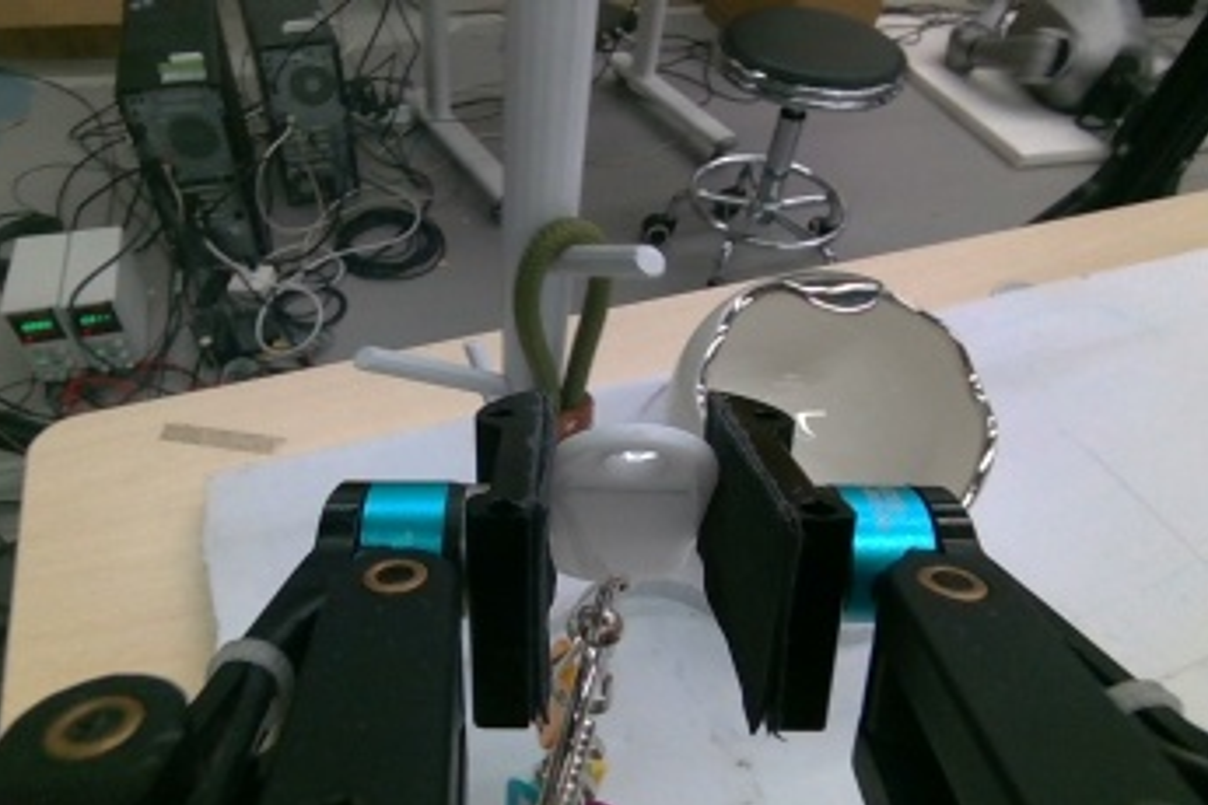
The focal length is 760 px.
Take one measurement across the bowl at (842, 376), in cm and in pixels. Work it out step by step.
Real size ≈ 12.9 cm
Edge pixels: (703, 325), (993, 438)
Size in the image = √((993 − 703)² + (438 − 325)²) = 311 px
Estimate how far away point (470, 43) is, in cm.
220.5
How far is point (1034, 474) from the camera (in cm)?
41.2
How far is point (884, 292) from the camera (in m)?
0.330
